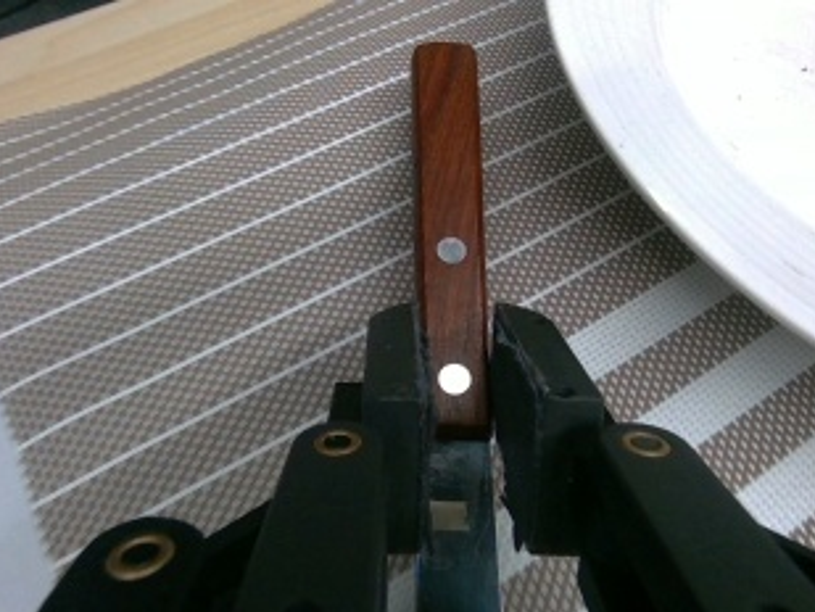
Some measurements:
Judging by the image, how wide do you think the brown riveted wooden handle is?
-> 11 millimetres
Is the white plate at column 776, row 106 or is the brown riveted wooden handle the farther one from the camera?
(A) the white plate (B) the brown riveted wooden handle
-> (A)
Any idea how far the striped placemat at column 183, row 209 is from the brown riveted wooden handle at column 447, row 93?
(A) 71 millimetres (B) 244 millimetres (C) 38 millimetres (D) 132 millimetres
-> (A)
